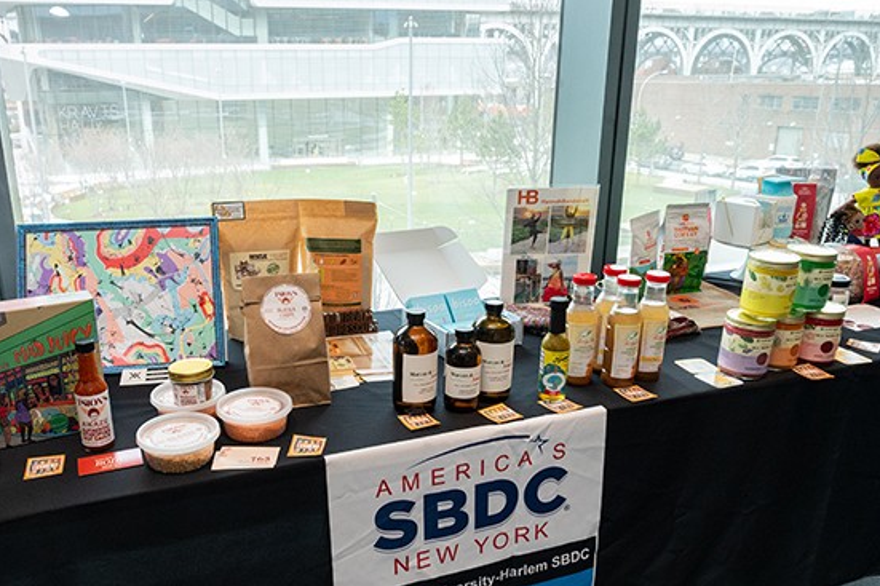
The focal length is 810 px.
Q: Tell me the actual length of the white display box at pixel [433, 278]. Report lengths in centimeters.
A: 35.4 cm
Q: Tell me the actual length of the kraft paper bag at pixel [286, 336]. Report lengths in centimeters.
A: 21.7 cm
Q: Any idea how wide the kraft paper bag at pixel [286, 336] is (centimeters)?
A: 12.6 cm
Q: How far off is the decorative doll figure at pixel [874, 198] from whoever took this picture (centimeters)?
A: 197.5 cm
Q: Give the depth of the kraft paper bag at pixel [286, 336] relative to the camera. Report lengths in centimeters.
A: 131.8 cm
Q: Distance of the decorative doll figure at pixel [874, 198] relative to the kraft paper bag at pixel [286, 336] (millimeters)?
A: 1546 mm
